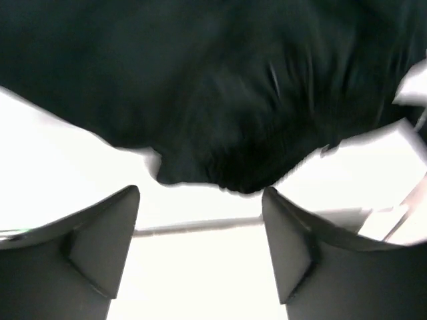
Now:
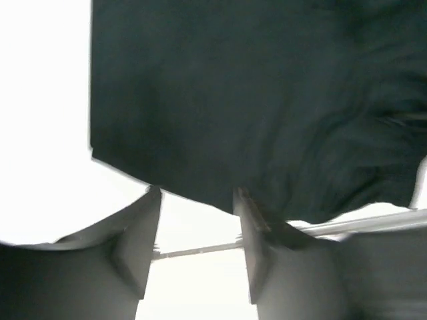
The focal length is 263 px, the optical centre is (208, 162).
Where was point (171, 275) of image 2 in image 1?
[157, 256]
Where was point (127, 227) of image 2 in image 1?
on the gripper
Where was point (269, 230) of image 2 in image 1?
on the gripper
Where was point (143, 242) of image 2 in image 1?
on the gripper
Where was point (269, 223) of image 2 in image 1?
on the gripper
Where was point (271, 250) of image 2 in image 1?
on the gripper
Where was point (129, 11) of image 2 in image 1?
out of view
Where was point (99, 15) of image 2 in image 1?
out of view
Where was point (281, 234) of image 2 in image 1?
on the gripper
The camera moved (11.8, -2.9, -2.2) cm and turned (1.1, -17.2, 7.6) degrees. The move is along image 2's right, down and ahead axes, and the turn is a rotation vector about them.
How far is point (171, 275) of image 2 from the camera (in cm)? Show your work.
Same point in image 1: (157, 256)
Lens distortion: small
With the camera's turn undone = (157, 256) rotated by (-1.1, 17.2, -7.6) degrees = (250, 262)
Parallax in x = 250 - 171 = 79 px
Pixels from centre = 250 - 208 = 42 px
Depth = (focal length * move right - pixels from centre * move ahead) / parallax = (263 * 11.8 - 42 * (-2.2)) / 79 = (3103.4 - (-92.4)) / 79 = 3195.8 / 79 = 40.5 cm
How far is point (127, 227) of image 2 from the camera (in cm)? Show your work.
Same point in image 1: it moves with the camera, so can't triangulate
Depth ~ 8.8 cm
